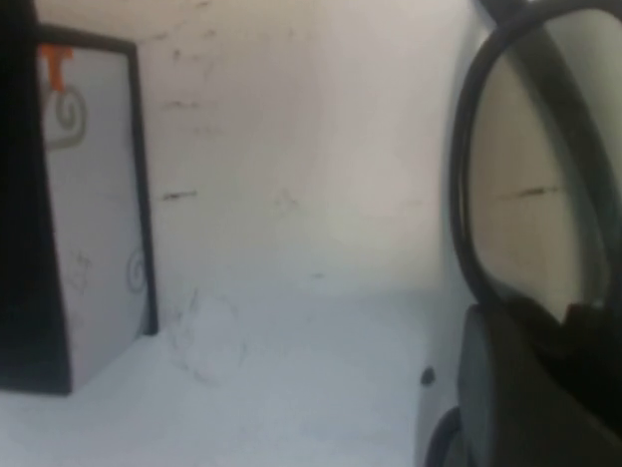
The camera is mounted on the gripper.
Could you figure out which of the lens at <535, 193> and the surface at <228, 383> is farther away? surface at <228, 383>
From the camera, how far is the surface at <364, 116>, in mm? 132
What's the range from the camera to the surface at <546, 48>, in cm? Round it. 12
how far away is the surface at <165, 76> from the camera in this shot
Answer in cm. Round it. 14
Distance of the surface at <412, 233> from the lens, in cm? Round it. 14
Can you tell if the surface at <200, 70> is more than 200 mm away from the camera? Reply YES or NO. NO.
